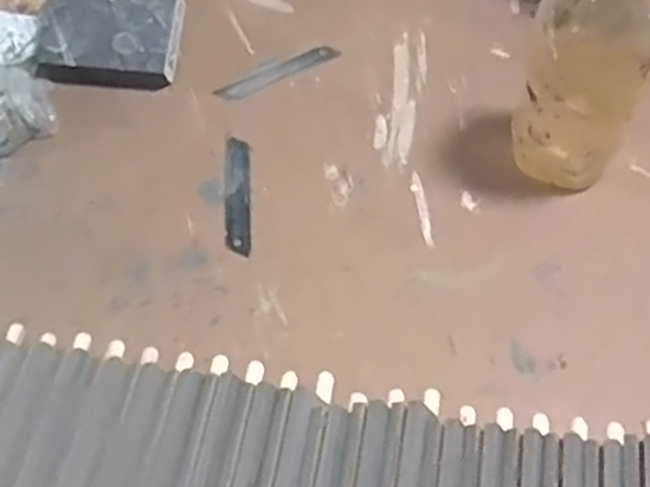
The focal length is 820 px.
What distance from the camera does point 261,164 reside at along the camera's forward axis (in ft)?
1.912

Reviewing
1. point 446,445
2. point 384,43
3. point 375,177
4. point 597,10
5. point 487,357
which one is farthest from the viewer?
point 384,43

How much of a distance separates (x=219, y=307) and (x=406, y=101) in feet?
0.704

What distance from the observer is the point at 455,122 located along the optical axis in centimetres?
59.4

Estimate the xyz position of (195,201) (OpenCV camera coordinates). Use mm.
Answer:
(-89, -29, 567)

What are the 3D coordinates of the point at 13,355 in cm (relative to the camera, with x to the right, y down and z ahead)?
(-15.2, 5.4, 39.9)

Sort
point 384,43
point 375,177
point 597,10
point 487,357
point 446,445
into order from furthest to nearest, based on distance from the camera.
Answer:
1. point 384,43
2. point 375,177
3. point 487,357
4. point 597,10
5. point 446,445

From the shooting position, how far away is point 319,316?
1.691ft

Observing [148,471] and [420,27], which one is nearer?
[148,471]

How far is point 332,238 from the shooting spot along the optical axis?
1.793ft

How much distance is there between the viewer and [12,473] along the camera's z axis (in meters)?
0.370

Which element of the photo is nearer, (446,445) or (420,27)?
(446,445)

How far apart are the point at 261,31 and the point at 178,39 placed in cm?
7.3

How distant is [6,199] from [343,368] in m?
0.267

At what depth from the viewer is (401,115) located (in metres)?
0.602

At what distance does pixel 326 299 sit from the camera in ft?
1.710

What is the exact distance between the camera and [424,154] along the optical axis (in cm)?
58.2

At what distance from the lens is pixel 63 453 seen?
37.4 centimetres

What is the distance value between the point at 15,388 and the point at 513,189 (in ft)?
1.124

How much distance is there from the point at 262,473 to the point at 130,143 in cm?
31.4

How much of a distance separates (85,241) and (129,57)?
15.0cm

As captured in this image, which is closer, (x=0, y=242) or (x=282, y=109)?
(x=0, y=242)

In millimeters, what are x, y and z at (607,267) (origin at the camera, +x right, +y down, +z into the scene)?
(183, 16, 527)
